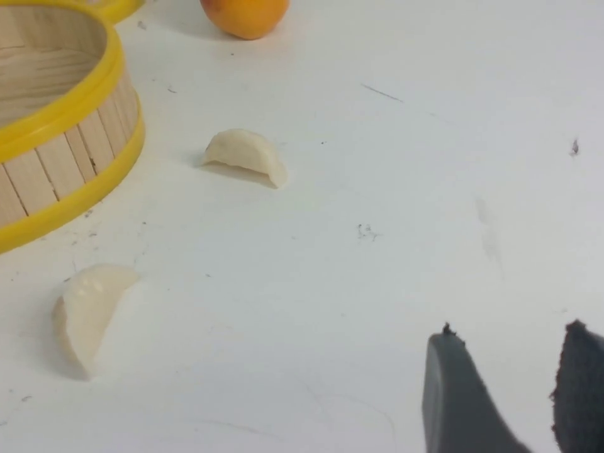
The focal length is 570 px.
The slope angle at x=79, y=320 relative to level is 74 deg.
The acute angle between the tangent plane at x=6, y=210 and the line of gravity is 3 deg.
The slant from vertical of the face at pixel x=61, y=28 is 7 deg.
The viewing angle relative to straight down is 47 deg.
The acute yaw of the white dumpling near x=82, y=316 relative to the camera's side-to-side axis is 79 deg.
